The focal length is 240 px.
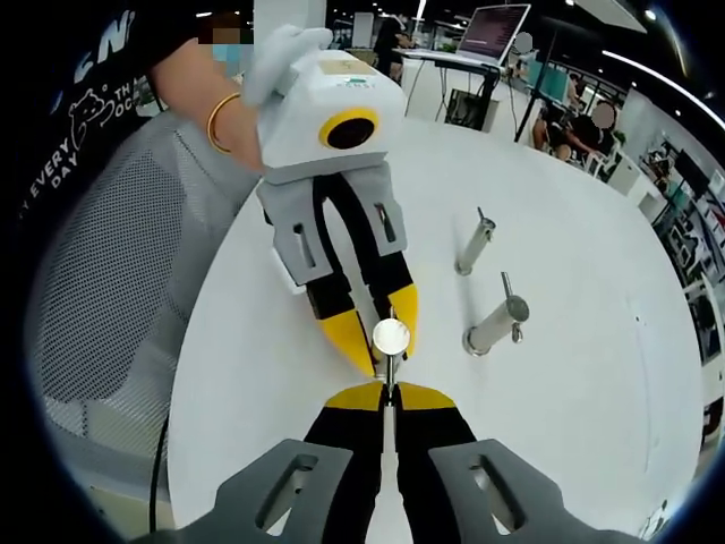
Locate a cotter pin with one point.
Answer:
(390, 366)

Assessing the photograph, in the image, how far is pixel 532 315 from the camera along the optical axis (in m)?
0.204

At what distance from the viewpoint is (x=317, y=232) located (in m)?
0.129

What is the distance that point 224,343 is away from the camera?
170 mm

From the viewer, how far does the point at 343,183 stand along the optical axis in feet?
0.466

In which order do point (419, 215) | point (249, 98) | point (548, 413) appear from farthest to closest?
point (419, 215), point (548, 413), point (249, 98)

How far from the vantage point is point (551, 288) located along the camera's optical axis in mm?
225

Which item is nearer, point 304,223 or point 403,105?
point 403,105

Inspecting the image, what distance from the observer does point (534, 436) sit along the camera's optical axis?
0.139m

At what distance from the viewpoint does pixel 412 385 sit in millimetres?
108

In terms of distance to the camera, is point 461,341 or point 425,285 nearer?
point 461,341

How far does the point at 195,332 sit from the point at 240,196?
0.209 m

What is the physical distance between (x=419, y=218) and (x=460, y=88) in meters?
1.833

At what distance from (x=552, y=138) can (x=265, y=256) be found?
2.339 meters

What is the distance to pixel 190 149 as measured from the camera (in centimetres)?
20.7

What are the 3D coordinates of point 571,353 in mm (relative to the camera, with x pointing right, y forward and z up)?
(201, 182, -78)

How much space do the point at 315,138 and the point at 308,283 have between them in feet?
0.243

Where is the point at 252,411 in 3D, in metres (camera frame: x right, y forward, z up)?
(-0.094, 0.143, -0.100)
